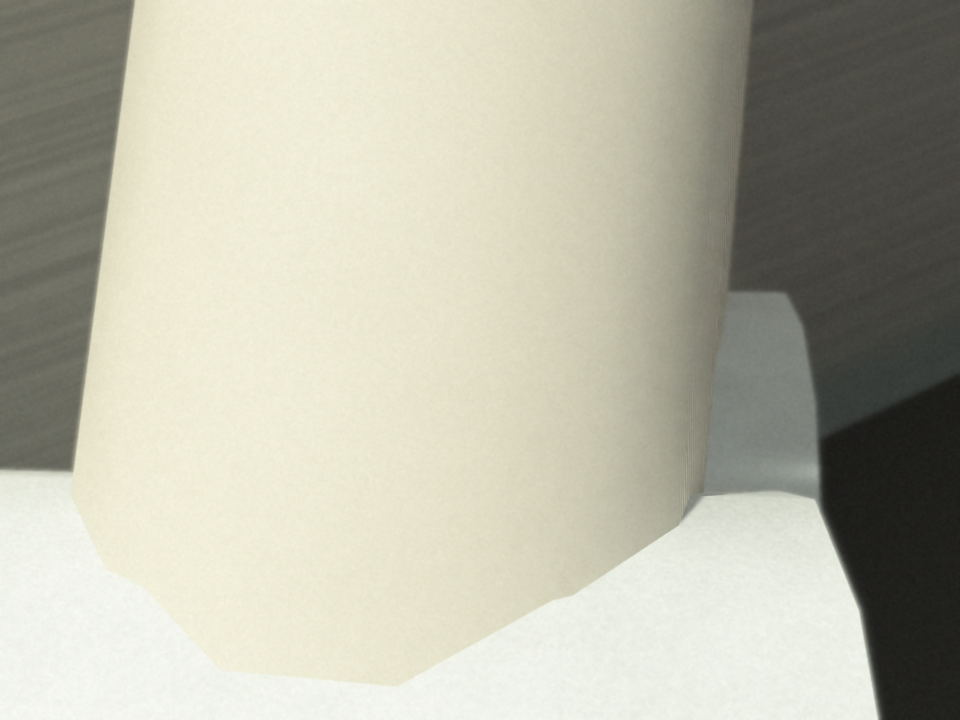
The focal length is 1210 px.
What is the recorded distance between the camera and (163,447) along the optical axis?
0.396 feet

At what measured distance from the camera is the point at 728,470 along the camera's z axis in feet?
0.808

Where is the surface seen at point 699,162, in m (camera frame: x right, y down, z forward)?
(0.024, -0.022, 0.132)

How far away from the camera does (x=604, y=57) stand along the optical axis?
121 millimetres

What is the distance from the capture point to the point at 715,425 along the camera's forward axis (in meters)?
0.249

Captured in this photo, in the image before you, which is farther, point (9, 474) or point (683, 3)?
point (9, 474)

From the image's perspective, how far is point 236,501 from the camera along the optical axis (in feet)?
0.377

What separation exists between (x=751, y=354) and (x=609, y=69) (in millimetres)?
147

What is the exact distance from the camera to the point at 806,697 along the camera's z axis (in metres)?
0.110

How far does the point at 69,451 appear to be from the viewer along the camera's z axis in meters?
0.354

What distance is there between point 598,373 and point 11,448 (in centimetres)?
26.6

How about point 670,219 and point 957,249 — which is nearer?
point 670,219

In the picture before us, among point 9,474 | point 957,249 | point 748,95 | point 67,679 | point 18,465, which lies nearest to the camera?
point 67,679

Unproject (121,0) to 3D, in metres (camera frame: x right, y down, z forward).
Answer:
(-0.080, -0.080, 0.269)

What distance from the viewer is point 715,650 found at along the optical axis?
113mm

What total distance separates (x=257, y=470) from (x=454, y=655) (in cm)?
2.6

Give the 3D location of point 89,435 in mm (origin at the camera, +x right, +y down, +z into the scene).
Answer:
(-43, 8, 134)

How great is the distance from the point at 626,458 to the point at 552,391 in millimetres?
12

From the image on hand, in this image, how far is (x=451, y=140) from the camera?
11.6 cm

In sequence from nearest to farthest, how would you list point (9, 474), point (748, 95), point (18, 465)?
point (9, 474), point (18, 465), point (748, 95)

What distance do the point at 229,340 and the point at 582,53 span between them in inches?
1.77

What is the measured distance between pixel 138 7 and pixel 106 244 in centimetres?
2.8
